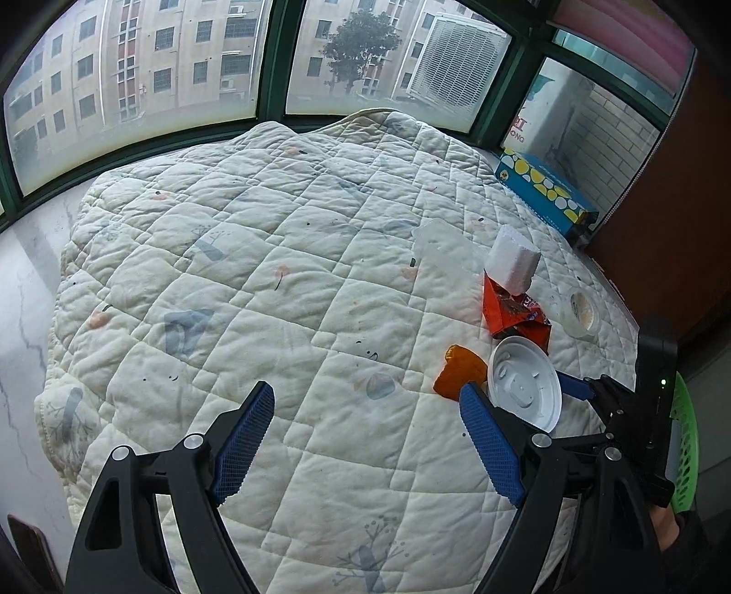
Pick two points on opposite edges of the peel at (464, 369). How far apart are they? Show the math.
Actual span ≈ 4.2 cm
Edges: (452, 400), (472, 351)
Span in pixels = √((472 − 452)² + (400 − 351)²) = 53 px
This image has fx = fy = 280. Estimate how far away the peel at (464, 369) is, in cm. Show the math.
Distance = focal length × actual span / span in pixels = 280 × 4.2 / 53 = 22.2 cm
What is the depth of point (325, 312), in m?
0.23
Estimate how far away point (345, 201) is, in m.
0.33
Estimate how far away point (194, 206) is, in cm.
26.9
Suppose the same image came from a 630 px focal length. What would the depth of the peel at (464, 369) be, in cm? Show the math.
Distance = focal length × actual span / span in pixels = 630 × 4.2 / 53 = 49.9 cm
